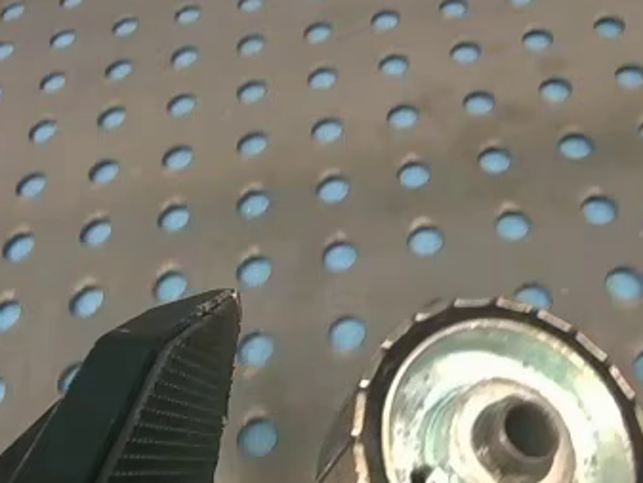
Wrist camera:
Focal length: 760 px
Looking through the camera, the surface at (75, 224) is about 158 millimetres away.
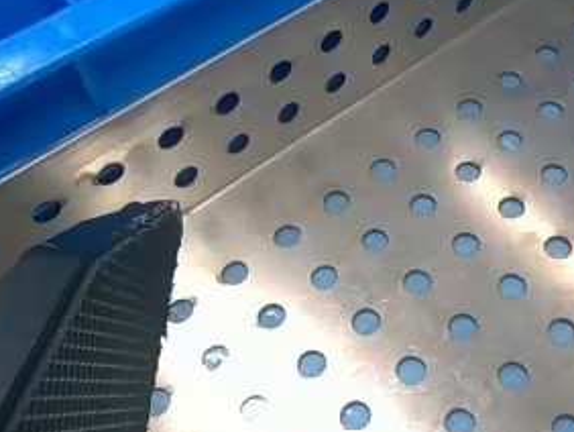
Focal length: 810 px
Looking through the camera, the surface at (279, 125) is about 217 millimetres away.
